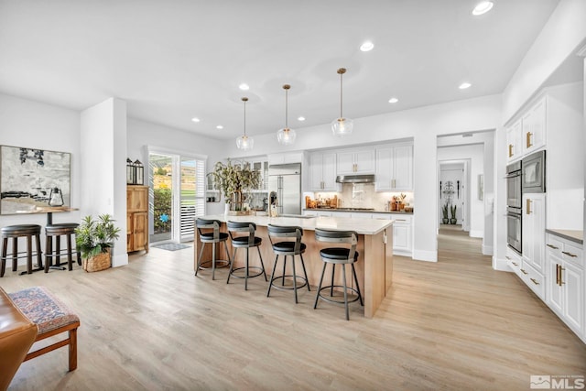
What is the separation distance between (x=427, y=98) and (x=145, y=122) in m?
5.90

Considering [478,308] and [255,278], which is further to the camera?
[255,278]

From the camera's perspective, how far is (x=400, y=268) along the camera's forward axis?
4.30 m

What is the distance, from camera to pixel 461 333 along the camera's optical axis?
229 centimetres

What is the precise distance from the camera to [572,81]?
2586mm

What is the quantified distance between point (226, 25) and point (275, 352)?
9.96 ft

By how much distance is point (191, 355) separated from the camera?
78.3 inches

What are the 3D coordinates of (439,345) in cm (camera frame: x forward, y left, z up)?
(211, -122, -125)

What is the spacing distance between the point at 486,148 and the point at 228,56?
5686 mm

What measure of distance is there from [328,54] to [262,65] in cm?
86

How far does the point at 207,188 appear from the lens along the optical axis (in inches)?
287

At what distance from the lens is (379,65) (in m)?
3.29

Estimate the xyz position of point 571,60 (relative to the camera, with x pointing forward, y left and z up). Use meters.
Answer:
(2.22, -2.45, 1.18)

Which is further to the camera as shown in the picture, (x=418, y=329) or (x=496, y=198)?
(x=496, y=198)

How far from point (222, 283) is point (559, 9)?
462 centimetres

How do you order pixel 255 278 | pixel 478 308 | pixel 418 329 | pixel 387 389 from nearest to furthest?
pixel 387 389, pixel 418 329, pixel 478 308, pixel 255 278

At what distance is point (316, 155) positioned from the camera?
21.3 feet

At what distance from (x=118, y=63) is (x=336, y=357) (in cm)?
413

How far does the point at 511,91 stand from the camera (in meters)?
3.68

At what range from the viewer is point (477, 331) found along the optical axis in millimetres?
2334

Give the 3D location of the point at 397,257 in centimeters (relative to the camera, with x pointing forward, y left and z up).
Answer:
(505, -210, -125)

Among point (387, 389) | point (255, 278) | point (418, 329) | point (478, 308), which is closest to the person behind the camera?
point (387, 389)

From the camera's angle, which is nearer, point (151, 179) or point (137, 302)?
point (137, 302)
